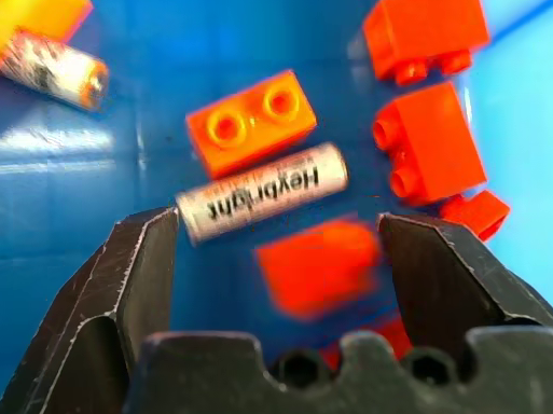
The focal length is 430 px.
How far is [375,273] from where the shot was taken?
0.411ft

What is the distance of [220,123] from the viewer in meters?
0.109

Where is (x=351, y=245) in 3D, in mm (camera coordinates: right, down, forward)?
(22, 11, 125)

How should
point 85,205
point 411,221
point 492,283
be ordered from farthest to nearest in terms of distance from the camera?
point 85,205 → point 411,221 → point 492,283

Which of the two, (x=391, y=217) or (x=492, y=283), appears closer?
(x=492, y=283)

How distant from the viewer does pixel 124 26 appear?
12.5 cm

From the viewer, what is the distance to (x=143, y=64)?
125mm

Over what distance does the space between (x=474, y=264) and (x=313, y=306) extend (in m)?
0.056

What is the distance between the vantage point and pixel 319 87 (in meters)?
0.133

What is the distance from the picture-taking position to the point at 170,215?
0.341ft

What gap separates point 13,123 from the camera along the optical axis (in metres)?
0.116

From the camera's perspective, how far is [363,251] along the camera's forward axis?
0.126 meters

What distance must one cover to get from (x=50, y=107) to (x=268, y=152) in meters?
0.065

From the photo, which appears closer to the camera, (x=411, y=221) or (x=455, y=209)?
(x=411, y=221)

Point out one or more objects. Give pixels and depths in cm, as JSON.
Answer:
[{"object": "orange brick", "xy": [251, 122], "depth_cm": 11.0}, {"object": "battery", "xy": [261, 192], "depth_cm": 11.4}]

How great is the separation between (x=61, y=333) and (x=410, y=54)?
11.3cm

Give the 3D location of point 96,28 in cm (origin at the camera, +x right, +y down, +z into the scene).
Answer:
(-5.4, -5.3, 12.3)

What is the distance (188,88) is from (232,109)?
2.5 cm
